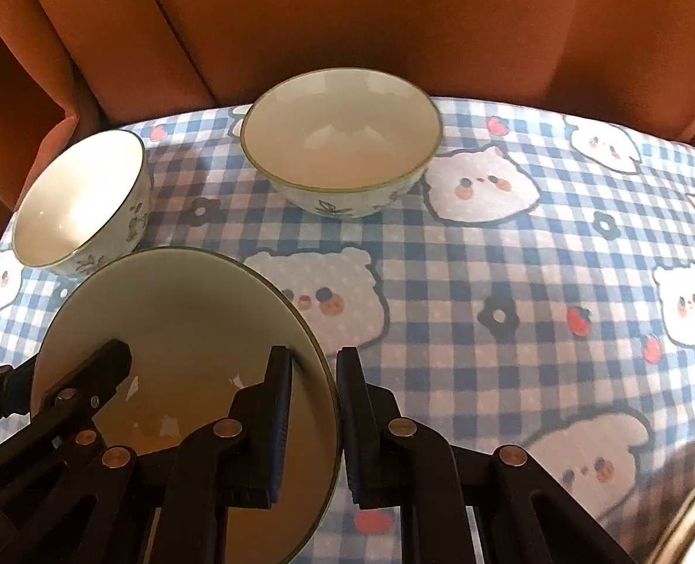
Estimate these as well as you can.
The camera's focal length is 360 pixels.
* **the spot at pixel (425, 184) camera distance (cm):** 27.0
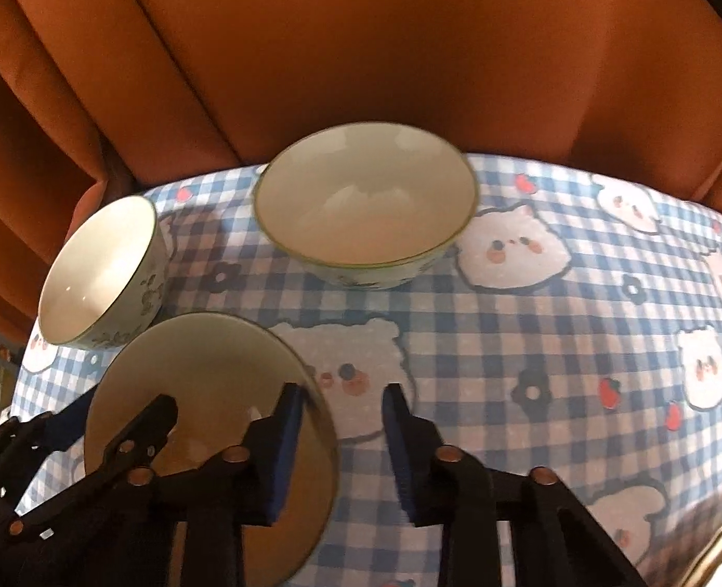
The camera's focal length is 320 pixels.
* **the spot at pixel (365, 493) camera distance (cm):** 14.9
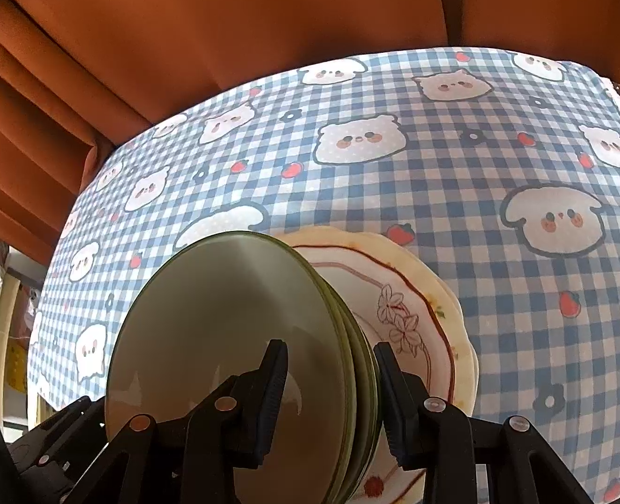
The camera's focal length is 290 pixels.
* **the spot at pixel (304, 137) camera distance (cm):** 32.8
